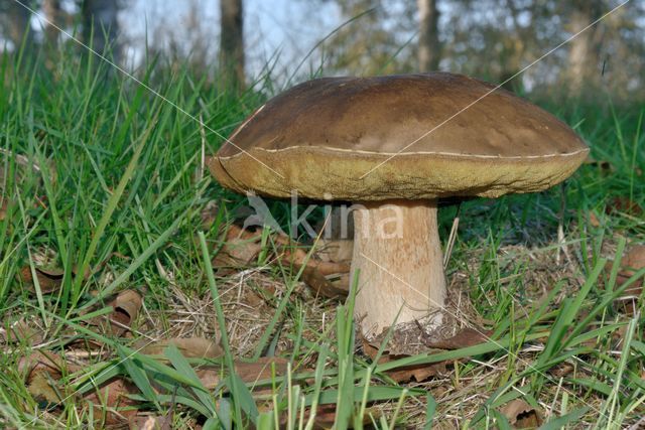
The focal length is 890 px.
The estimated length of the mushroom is 16.3 centimetres.
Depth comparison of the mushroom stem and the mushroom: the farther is the mushroom stem.
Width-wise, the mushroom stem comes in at 4.6 centimetres.
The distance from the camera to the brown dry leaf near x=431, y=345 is 41.8 centimetres.
